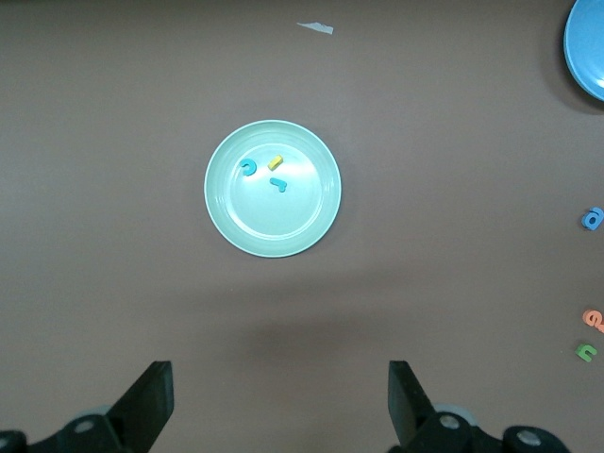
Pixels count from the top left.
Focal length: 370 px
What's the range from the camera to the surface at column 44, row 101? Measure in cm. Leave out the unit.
53.9
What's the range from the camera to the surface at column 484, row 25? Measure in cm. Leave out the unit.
54.2
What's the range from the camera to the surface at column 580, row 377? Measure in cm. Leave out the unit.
57.9
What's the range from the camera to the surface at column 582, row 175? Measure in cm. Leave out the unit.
55.9
